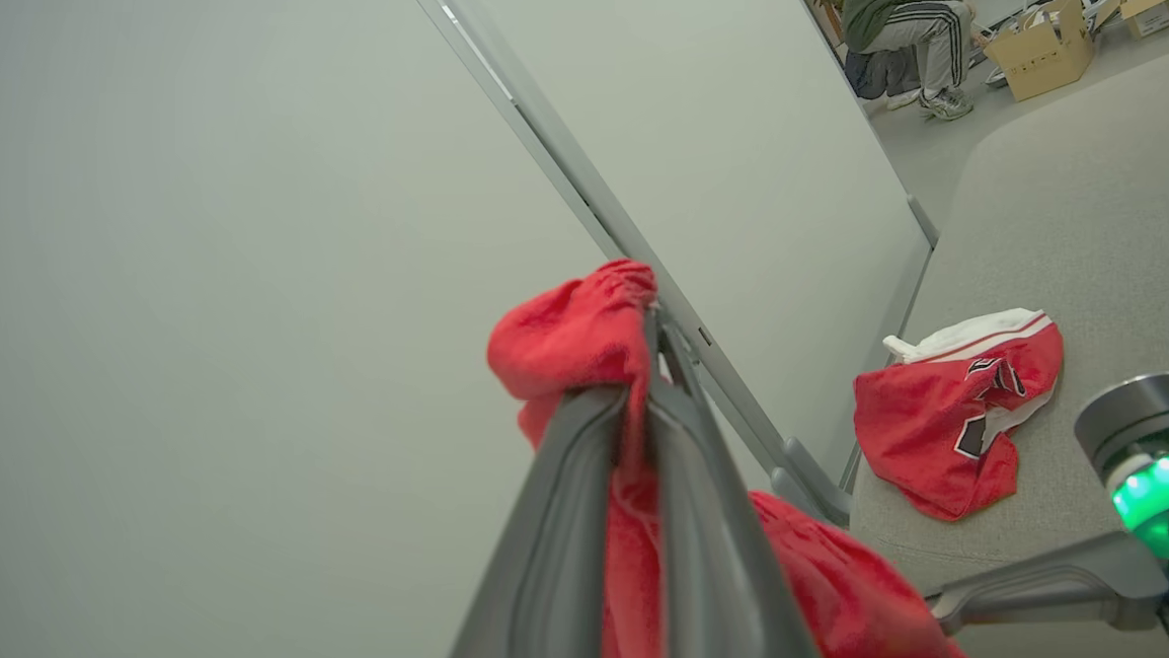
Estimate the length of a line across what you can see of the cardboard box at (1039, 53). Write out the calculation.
True size ≈ 36.6 cm
Opposite edges: (1004, 73), (1087, 29)
Size in the image = sqrt((1087 - 1004)^2 + (73 - 29)^2) = 94 px
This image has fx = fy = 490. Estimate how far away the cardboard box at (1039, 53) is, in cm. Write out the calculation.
Depth = focal length * true size / size in the image = 490 * 36.6 / 94 = 190.8 cm
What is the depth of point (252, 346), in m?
0.42
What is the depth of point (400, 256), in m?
0.51
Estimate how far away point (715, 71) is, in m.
0.91
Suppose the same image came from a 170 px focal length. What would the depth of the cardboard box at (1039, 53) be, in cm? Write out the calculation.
Depth = focal length * true size / size in the image = 170 * 36.6 / 94 = 66.2 cm
